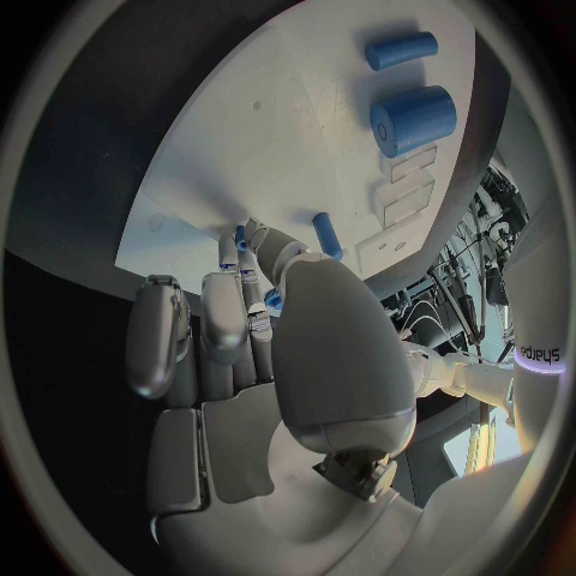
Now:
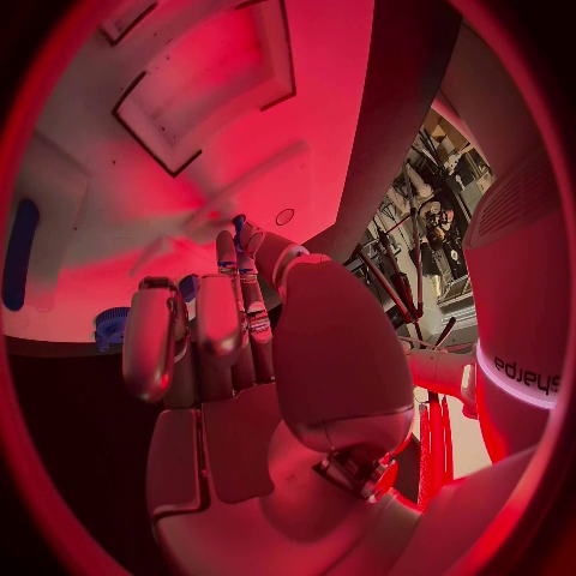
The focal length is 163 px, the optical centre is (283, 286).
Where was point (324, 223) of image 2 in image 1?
[415, 250]
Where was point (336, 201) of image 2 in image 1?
[424, 236]
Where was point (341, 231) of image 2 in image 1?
[422, 254]
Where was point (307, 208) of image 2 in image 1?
[410, 241]
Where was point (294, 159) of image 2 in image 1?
[413, 219]
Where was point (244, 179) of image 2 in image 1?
[392, 228]
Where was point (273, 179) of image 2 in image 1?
[403, 229]
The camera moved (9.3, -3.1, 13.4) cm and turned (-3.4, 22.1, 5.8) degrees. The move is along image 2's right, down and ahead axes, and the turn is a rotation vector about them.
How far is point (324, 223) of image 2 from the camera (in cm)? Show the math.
Match in image 1: (415, 250)
Lens distortion: too large to triangulate
Depth by eye ≈ 24.1 cm
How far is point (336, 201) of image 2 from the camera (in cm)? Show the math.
Match in image 1: (424, 236)
Lens distortion: too large to triangulate
Depth by eye ≈ 20.2 cm
